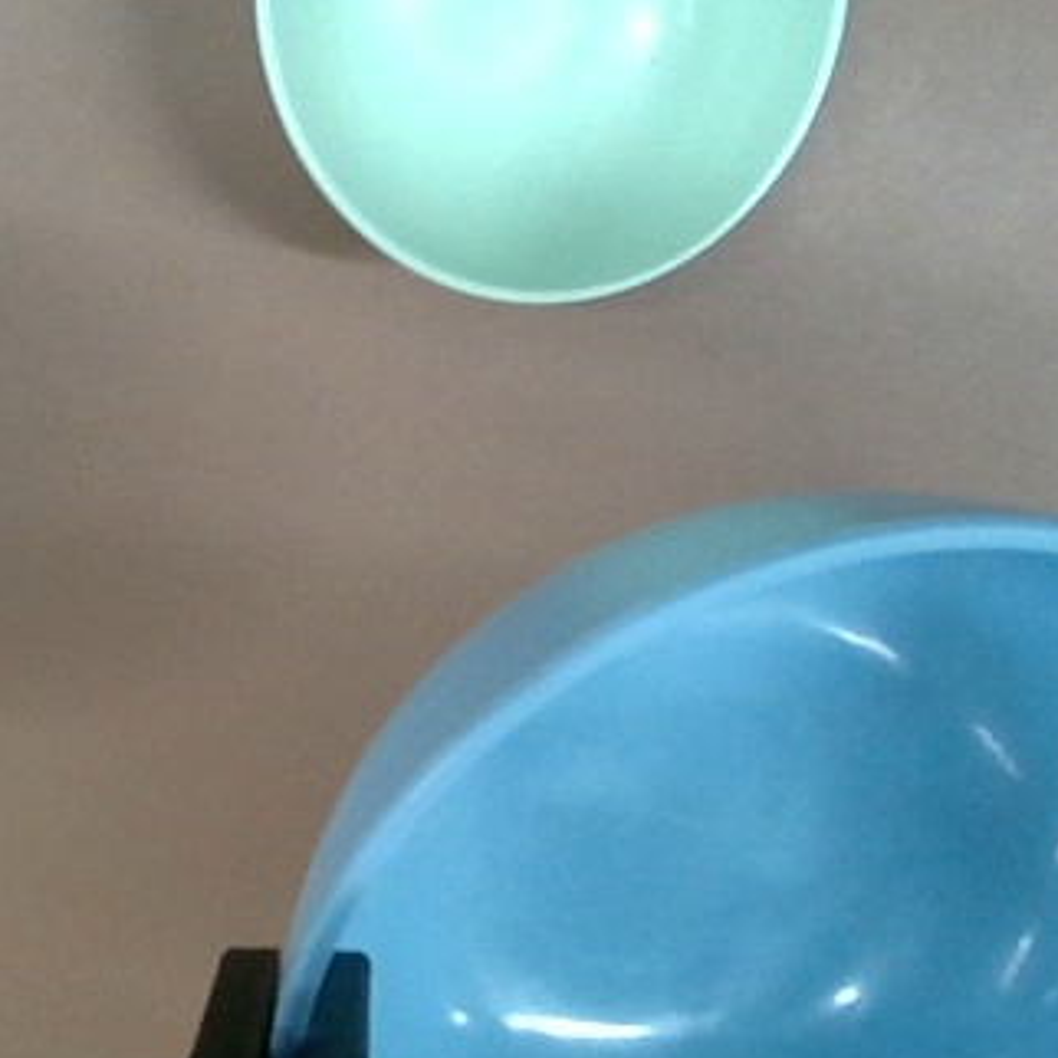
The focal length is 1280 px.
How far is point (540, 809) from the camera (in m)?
0.190
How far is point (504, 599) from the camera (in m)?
0.393
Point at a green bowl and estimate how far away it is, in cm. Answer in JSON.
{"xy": [553, 1], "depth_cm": 32.3}
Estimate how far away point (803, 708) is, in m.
0.187
